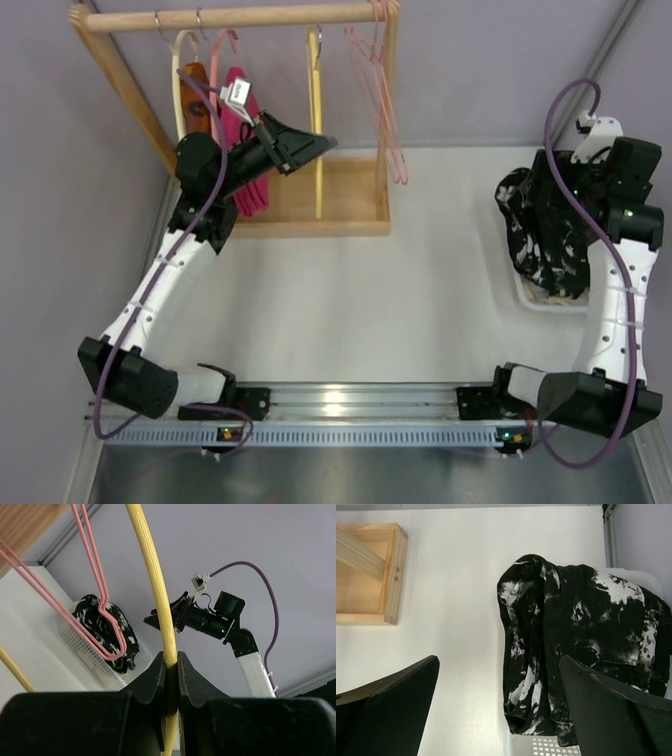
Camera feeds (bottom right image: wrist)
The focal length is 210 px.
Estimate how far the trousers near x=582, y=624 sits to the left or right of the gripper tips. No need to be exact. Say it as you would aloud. one hundred twenty-seven millimetres to the right
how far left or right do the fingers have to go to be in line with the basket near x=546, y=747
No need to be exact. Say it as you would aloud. seventy-nine millimetres to the right
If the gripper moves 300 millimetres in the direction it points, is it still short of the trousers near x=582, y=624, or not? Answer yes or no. no
